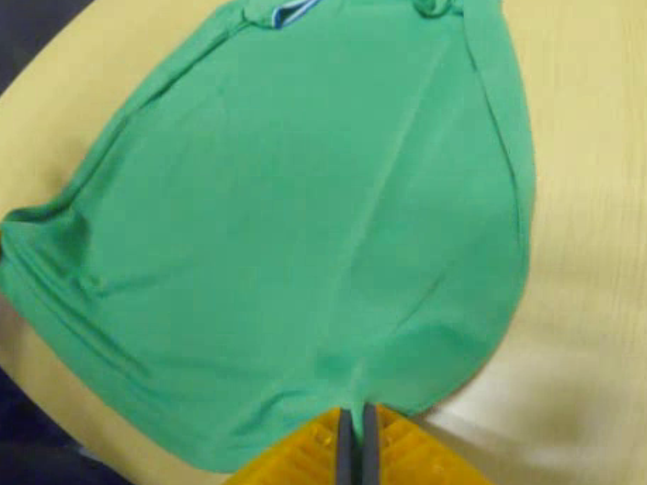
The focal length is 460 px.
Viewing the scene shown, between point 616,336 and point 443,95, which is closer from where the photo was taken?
point 616,336

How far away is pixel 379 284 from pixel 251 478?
0.435ft

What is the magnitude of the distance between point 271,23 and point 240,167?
0.578 feet

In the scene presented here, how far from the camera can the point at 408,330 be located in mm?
196

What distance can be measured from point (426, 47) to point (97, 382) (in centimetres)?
33.1

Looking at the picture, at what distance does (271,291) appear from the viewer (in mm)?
233

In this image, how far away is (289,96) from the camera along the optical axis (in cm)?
30.2

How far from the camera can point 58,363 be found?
0.264 m

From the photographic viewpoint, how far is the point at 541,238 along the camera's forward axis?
0.201 metres

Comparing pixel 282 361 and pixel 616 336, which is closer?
pixel 616 336

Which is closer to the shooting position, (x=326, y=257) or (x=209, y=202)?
(x=326, y=257)

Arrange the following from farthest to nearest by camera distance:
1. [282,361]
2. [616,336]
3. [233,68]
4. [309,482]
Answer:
[233,68] → [282,361] → [616,336] → [309,482]

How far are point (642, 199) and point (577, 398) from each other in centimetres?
12.0

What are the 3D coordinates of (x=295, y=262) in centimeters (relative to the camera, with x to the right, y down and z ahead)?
(-1.5, 1.2, 23.6)

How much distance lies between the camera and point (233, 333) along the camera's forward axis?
227mm

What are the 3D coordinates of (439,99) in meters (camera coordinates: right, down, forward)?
(0.071, -0.100, 0.258)

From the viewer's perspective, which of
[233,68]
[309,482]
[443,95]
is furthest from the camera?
[233,68]

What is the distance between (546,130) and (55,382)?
14.28 inches

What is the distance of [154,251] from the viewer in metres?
0.272

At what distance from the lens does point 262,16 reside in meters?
0.357

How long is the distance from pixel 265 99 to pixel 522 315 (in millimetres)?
237

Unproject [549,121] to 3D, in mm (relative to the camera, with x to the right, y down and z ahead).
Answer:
(130, -79, 229)

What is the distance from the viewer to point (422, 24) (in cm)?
29.8
